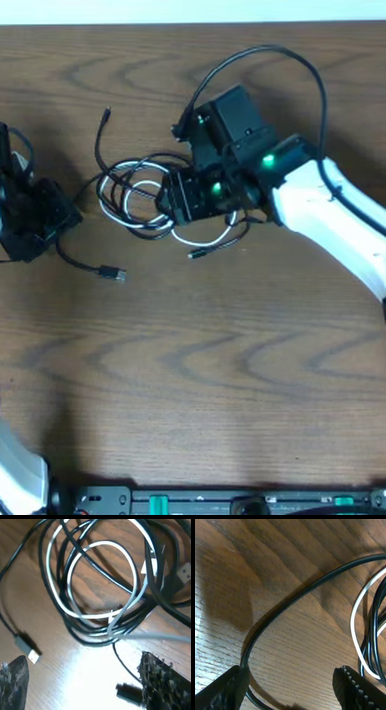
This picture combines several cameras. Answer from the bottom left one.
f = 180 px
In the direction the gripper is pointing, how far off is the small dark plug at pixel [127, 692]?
5.2 centimeters
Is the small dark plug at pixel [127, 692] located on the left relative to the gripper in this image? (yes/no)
no
